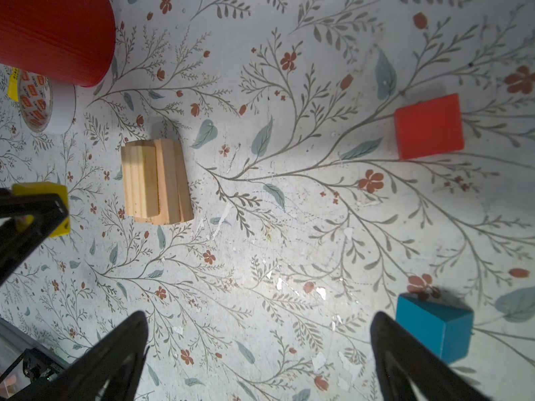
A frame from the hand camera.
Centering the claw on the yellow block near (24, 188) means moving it 14.2 centimeters to the left and 2.9 centimeters up.
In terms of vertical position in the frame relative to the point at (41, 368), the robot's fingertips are further up.
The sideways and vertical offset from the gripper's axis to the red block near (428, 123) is 10.1 centimeters to the right and 6.4 centimeters up.
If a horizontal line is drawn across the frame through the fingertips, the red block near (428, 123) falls above it.
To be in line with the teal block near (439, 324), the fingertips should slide 11.0 centimeters to the right.
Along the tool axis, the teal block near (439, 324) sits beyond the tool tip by 2.6 centimeters.
